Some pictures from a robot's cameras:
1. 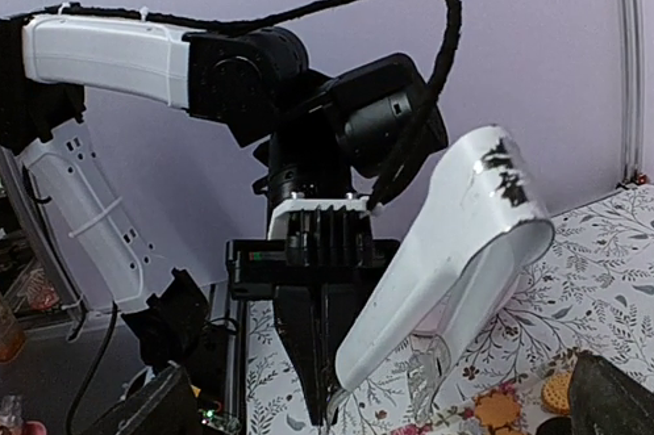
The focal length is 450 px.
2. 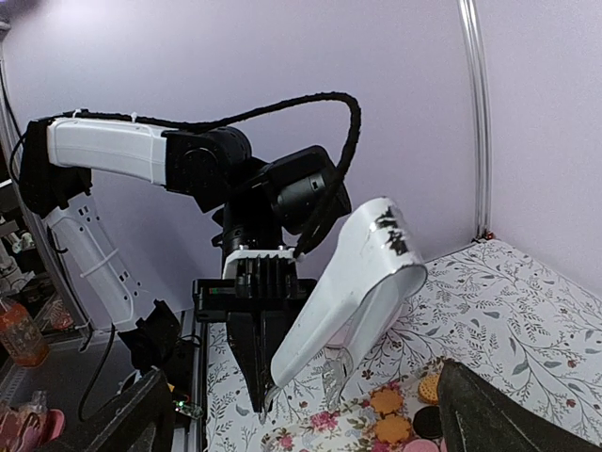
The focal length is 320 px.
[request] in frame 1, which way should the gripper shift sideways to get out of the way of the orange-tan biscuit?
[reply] left
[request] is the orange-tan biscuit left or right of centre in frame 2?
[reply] right
